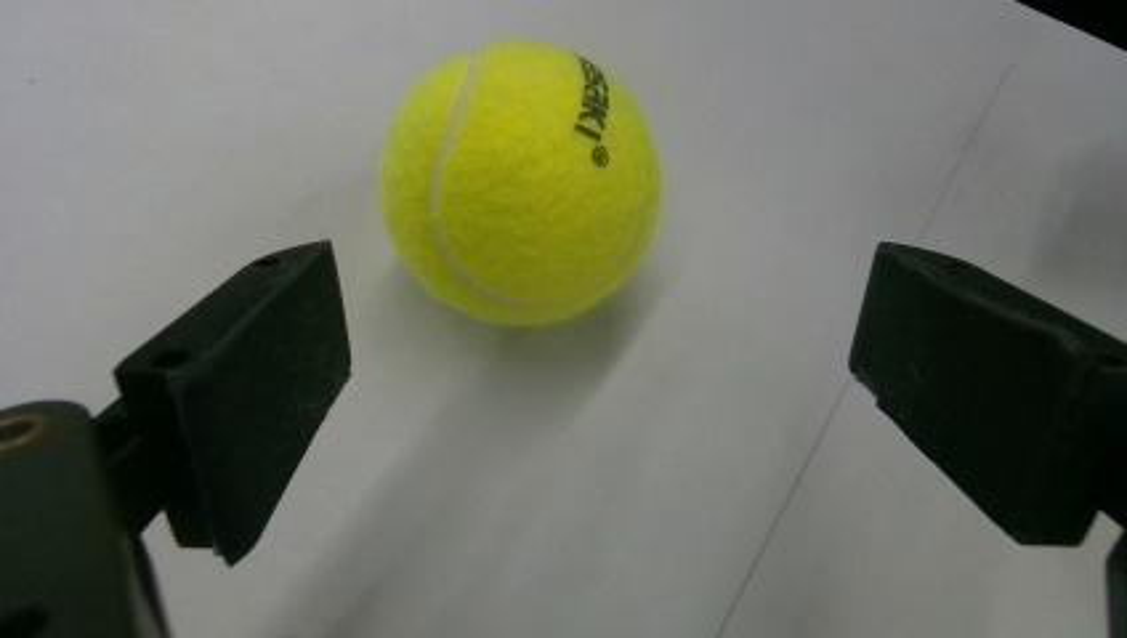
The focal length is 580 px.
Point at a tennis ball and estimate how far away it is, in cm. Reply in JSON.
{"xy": [522, 176], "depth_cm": 10.8}
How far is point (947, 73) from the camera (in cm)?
25.9
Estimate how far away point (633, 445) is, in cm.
14.5
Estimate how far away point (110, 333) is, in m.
0.137
